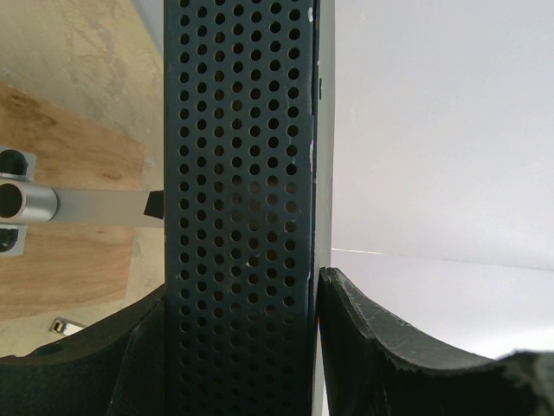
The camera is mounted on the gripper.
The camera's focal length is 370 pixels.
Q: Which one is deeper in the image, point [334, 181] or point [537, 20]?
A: point [334, 181]
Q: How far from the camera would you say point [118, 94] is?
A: 19.4 in
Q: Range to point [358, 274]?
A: 41.1 in
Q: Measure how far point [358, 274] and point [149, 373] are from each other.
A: 39.3 in
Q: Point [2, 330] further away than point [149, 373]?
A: yes
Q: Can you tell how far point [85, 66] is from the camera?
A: 17.2 in
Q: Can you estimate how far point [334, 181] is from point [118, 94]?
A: 18.9 in
